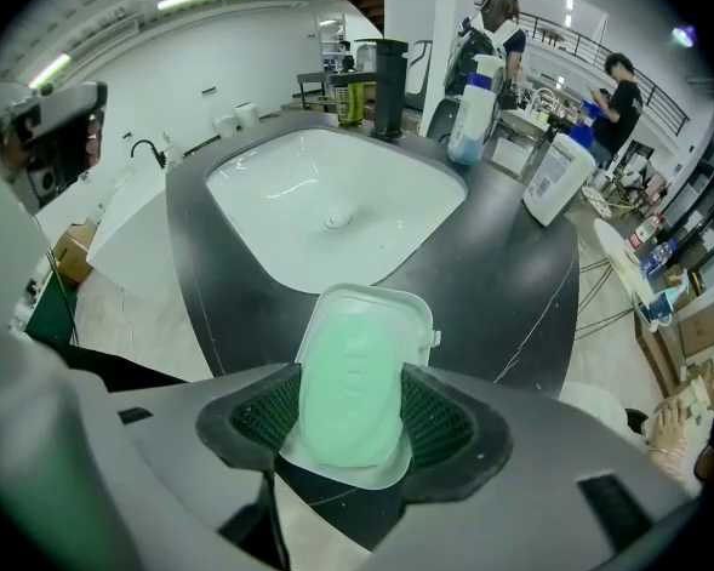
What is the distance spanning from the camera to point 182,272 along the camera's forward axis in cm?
15.3

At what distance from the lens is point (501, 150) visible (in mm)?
1303

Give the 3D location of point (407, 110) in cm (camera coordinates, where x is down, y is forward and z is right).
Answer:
(-245.7, 194.0, 74.5)

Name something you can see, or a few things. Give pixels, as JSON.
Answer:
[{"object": "soap bar", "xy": [350, 373]}]

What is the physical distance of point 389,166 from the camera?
251 millimetres

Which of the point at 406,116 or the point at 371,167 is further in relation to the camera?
the point at 406,116

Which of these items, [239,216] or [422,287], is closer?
[422,287]

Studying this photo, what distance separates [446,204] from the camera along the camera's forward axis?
0.675ft

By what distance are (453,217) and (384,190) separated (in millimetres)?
94

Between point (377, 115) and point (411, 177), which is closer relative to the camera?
point (411, 177)

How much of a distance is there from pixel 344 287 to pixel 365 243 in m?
0.06

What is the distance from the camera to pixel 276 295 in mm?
144

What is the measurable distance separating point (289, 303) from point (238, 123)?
452.3cm

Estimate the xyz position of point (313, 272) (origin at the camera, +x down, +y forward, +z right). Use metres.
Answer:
(-0.012, 0.160, -0.039)

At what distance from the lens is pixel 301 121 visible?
39.4cm

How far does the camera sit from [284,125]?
1.271 ft

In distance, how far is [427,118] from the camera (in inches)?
64.96

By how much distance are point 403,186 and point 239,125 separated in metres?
4.48
